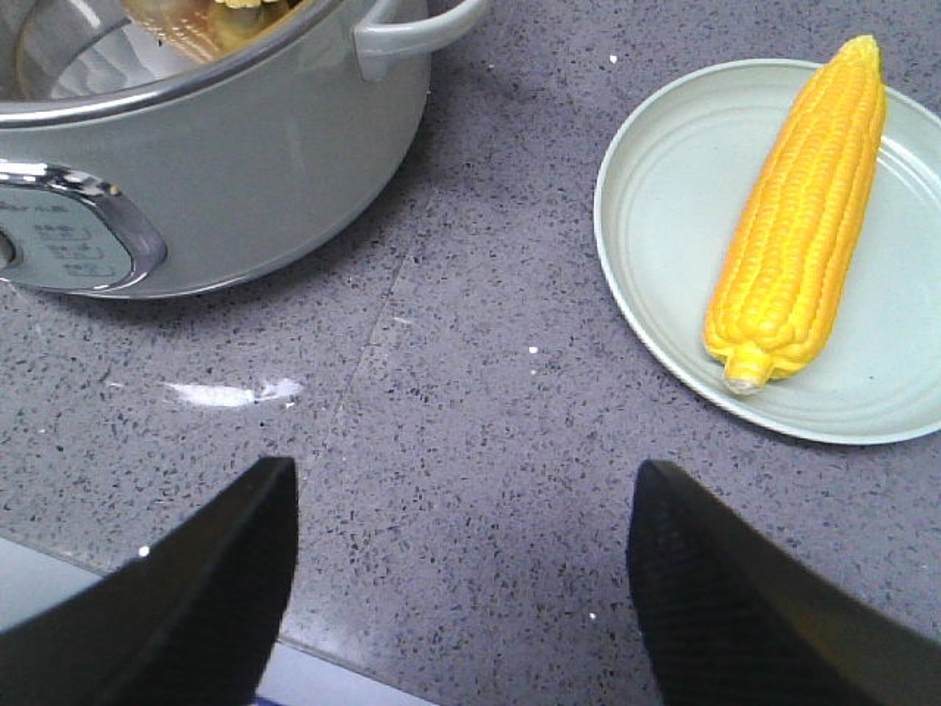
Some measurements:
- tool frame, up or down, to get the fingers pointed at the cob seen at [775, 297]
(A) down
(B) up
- (A) down
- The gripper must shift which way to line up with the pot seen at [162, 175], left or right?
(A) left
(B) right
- (A) left
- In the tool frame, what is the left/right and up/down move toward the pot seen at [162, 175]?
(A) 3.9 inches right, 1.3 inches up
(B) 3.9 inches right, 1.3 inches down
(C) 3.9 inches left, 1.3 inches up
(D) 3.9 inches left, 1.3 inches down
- (C) 3.9 inches left, 1.3 inches up
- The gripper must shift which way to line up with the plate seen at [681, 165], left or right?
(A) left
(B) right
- (B) right
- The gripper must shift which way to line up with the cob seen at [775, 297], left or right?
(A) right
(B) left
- (A) right
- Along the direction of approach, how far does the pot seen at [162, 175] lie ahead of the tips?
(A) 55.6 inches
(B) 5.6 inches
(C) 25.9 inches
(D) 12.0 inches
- (B) 5.6 inches
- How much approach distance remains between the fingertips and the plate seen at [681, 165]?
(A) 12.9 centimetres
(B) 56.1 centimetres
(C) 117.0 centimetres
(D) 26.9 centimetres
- (D) 26.9 centimetres
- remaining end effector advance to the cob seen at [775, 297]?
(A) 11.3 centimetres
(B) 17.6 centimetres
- (B) 17.6 centimetres
